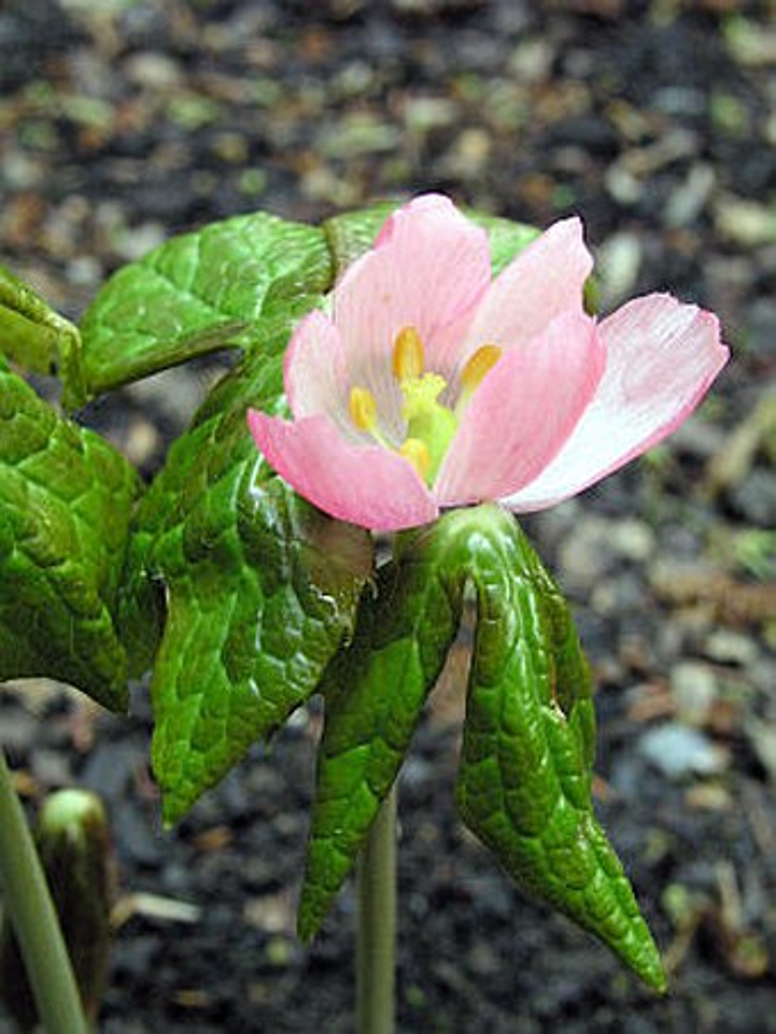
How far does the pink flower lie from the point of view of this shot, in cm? Looks like 37.2cm.
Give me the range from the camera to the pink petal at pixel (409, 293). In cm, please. Roughly 36.7cm from the viewpoint.
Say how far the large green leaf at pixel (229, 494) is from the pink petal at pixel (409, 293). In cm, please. Roughly 3.5cm.
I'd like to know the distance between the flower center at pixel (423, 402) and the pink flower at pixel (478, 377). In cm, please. Estimated: 0.8cm.
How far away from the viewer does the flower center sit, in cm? I'd say 37.0cm.
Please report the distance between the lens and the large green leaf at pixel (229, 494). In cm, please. The camera is 35.9cm from the large green leaf at pixel (229, 494).
